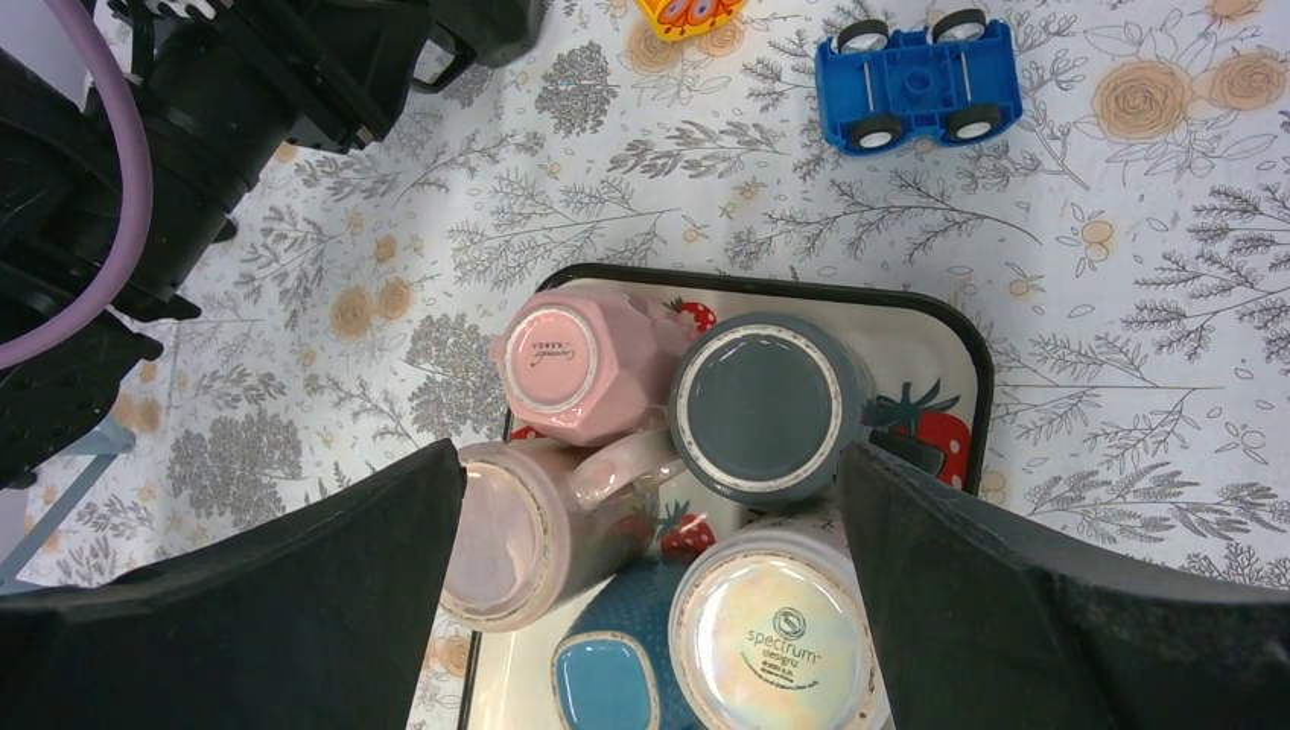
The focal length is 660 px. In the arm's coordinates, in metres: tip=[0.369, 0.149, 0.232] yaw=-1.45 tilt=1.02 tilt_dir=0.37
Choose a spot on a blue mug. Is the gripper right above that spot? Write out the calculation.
Blue mug: pixel (610, 662)
Going straight down, the gripper lands at: (773, 444)
Error right in the image ≈ -0.069 m
Error up in the image ≈ -0.091 m
Image right, in the arm's axes = (cos(yaw), sin(yaw)) = (cos(-1.45), sin(-1.45)) = (0.121, -0.993)
Image up, in the arm's axes = (-sin(yaw), cos(yaw)) = (0.993, 0.121)
Move = error right · image right + error up · image up = -0.069 · (0.121, -0.993) + (-0.091) · (0.993, 0.121) = (-0.099, 0.058) m
Goal = tip + move = (0.369, 0.149) + (-0.099, 0.058) = (0.270, 0.207) m
Distance to move = √((-0.099)² + 0.058²) = 0.115 m
Lined up (within 0.02 m)? 0.115 ≥ 0.02, so no
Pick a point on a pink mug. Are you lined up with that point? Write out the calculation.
Pink mug: pixel (589, 349)
Going straight down, the gripper lands at: (773, 444)
Error right in the image ≈ -0.072 m
Error up in the image ≈ 0.042 m
Image right, in the arm's axes = (cos(yaw), sin(yaw)) = (cos(-1.45), sin(-1.45)) = (0.121, -0.993)
Image up, in the arm's axes = (-sin(yaw), cos(yaw)) = (0.993, 0.121)
Move = error right · image right + error up · image up = -0.072 · (0.121, -0.993) + 0.042 · (0.993, 0.121) = (0.033, 0.077) m
Goal = tip + move = (0.369, 0.149) + (0.033, 0.077) = (0.402, 0.226) m
Distance to move = √(0.033² + 0.077²) = 0.084 m
Lined up (within 0.02 m)? 0.084 ≥ 0.02, so no
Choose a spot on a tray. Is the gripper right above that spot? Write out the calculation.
Tray: pixel (921, 345)
Going straight down, the gripper lands at: (773, 444)
Error right in the image ≈ 0.059 m
Error up in the image ≈ 0.048 m
Image right, in the arm's axes = (cos(yaw), sin(yaw)) = (cos(-1.45), sin(-1.45)) = (0.121, -0.993)
Image up, in the arm's axes = (-sin(yaw), cos(yaw)) = (0.993, 0.121)
Move = error right · image right + error up · image up = 0.059 · (0.121, -0.993) + 0.048 · (0.993, 0.121) = (0.055, -0.053) m
Goal = tip + move = (0.369, 0.149) + (0.055, -0.053) = (0.424, 0.096) m
Distance to move = √(0.055² + (-0.053)²) = 0.076 m
Lined up (within 0.02 m)? 0.076 ≥ 0.02, so no
